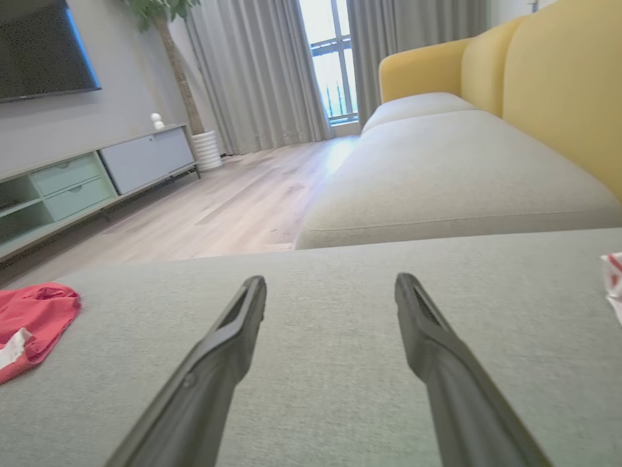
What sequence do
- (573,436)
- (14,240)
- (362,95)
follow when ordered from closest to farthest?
(573,436)
(14,240)
(362,95)

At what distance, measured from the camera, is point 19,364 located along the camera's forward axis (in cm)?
29.7

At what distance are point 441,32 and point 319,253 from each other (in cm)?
339.5

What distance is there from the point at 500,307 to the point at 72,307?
1.518ft

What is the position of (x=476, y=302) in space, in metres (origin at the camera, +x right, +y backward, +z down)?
(0.135, -0.251, 0.056)

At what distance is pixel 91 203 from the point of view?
2.091m

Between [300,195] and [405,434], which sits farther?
[300,195]

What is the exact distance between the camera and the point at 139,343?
0.991ft

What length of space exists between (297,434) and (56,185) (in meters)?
2.305

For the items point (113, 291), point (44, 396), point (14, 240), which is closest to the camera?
point (44, 396)

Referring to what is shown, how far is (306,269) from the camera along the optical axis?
0.373 metres

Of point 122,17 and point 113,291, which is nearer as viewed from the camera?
point 113,291

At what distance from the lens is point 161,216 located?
219.8 cm

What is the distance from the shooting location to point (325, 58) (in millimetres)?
3502

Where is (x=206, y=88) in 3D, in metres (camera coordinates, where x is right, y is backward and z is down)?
(-1.164, -3.749, -1.612)

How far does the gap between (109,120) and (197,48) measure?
151.6cm

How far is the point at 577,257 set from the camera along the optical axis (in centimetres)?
28.7

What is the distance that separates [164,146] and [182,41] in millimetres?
1389

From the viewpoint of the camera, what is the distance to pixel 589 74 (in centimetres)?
62.0

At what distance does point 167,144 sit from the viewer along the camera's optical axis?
8.936 ft

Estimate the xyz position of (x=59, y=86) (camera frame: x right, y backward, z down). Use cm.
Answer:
(-167.6, -223.0, -97.9)

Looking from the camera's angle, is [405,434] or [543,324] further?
[543,324]

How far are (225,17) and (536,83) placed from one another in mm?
3443
